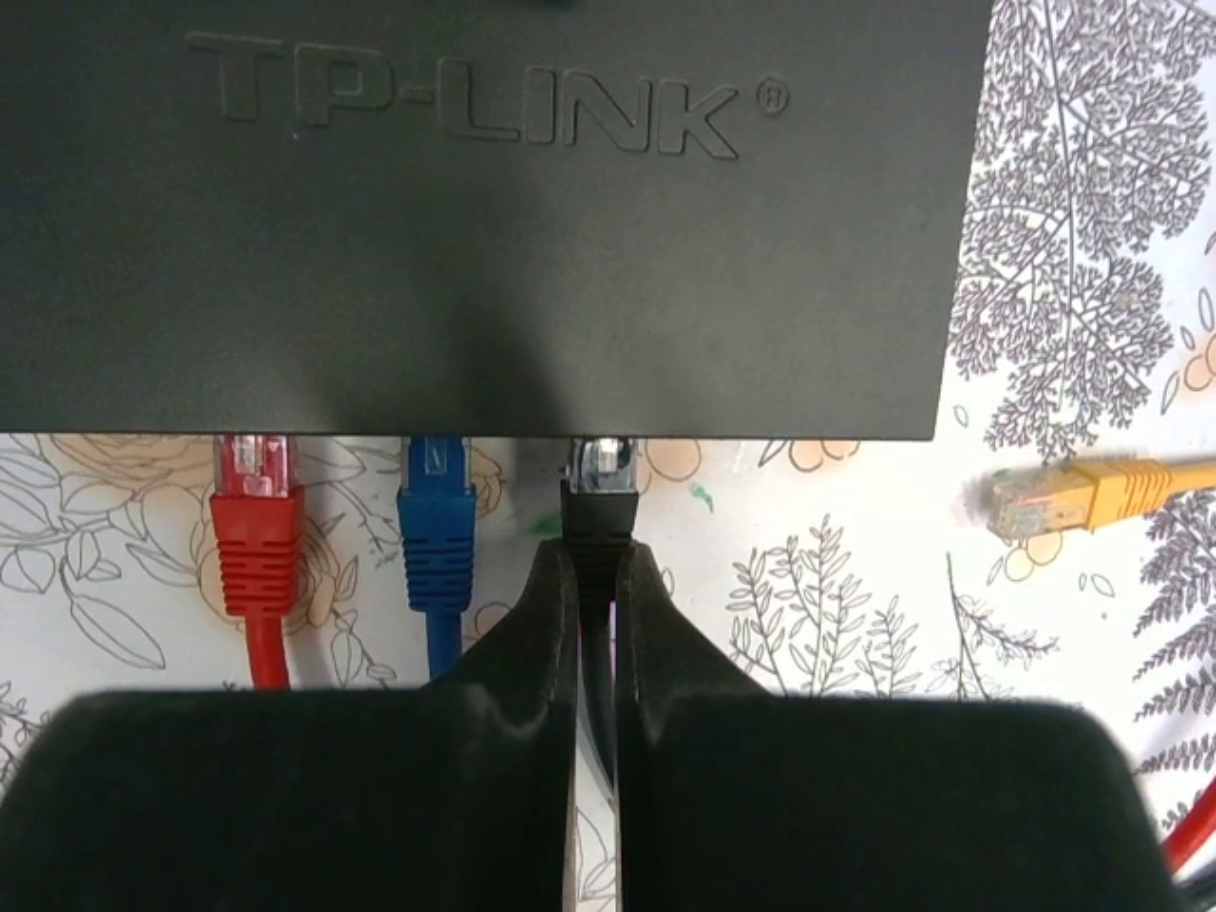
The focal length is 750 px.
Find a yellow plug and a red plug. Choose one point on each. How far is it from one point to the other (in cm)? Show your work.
Yellow plug: at (1095, 493), depth ~ 16.1 cm
Red plug: at (259, 498), depth ~ 12.0 cm
Offset across the image ~ 16.3 cm
Depth offset = 16.1 - 12.0 = 4.1 cm
Distance = sqrt(offset across the image**2 + depth offset**2) = sqrt(16.3**2 + 4.1**2) = 16.8 cm
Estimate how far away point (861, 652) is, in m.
0.173
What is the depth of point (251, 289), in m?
0.104
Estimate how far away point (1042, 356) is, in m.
0.163
